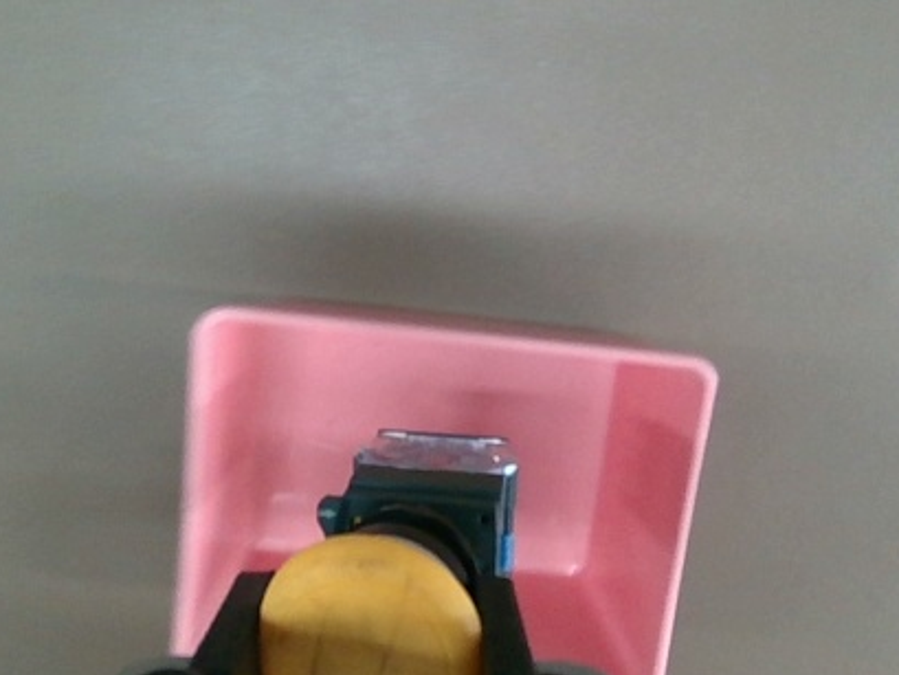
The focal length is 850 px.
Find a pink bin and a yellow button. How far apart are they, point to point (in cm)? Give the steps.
Pink bin: pixel (603, 423), depth ~ 31.0 cm
Yellow button: pixel (370, 632), depth ~ 13.3 cm
Offset in the image plane ~ 7.2 cm
Depth offset = 31.0 - 13.3 = 17.7 cm
Straight-line distance = sqrt(offset in the image plane**2 + depth offset**2) = sqrt(7.2**2 + 17.7**2) = 19.1 cm
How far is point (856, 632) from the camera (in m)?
0.33
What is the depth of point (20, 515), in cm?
30.2
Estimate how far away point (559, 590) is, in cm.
31.3
